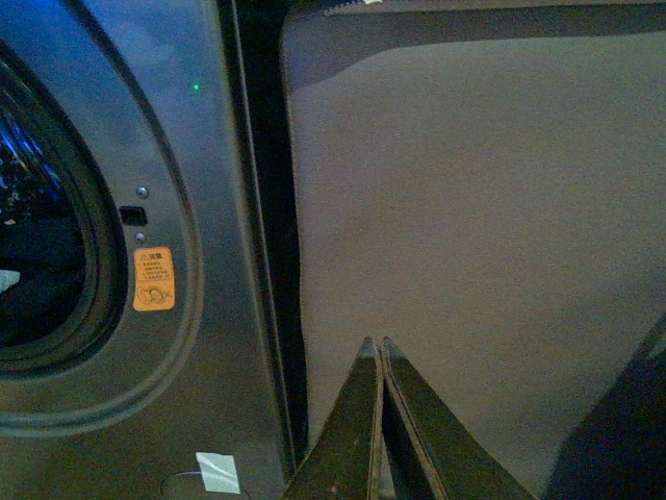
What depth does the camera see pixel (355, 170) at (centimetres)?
roughly 29.3 cm

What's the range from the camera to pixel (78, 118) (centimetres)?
roughly 27.3 cm

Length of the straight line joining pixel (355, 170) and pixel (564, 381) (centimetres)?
roughly 27.9 cm

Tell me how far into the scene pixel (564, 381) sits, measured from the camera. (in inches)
roughly 15.0 in

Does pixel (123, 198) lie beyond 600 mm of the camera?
no

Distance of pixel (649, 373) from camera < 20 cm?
no

